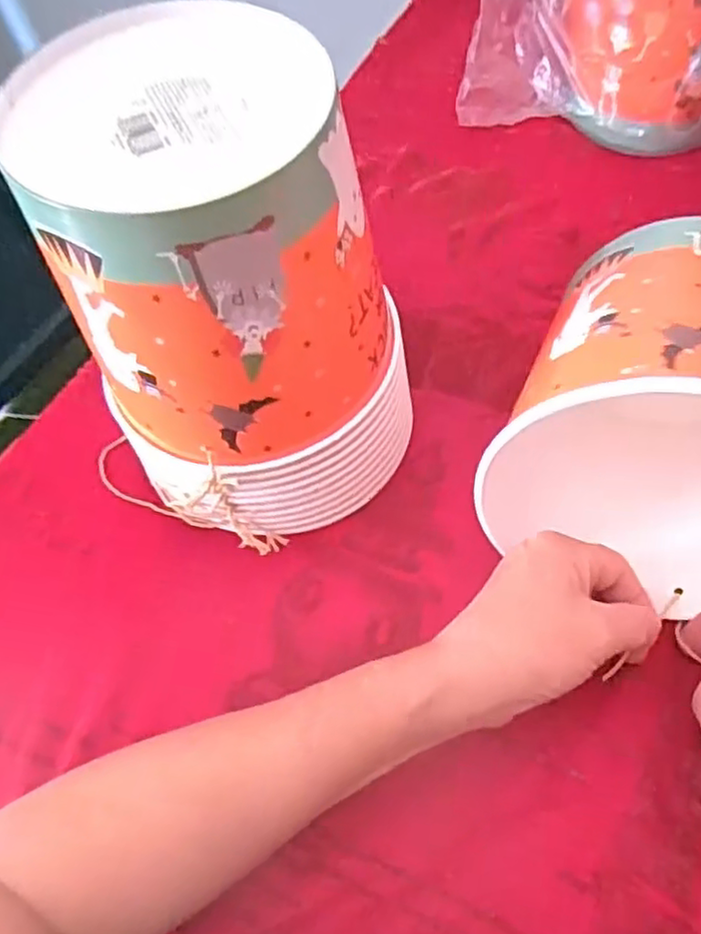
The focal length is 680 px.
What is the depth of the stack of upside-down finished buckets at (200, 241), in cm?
34.7
